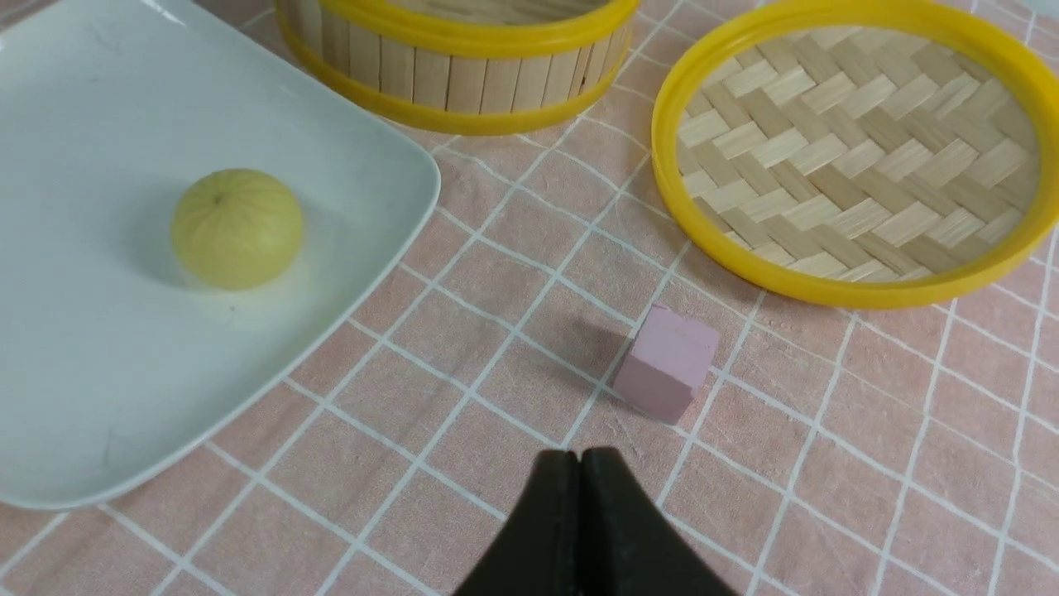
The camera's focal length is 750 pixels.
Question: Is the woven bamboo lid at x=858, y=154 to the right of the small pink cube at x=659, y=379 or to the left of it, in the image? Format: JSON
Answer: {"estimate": "right"}

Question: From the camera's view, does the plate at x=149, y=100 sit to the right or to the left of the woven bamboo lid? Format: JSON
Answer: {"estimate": "left"}

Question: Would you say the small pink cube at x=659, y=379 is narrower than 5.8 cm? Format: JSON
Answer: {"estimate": true}

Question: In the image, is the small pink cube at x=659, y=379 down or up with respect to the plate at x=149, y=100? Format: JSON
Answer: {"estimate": "down"}

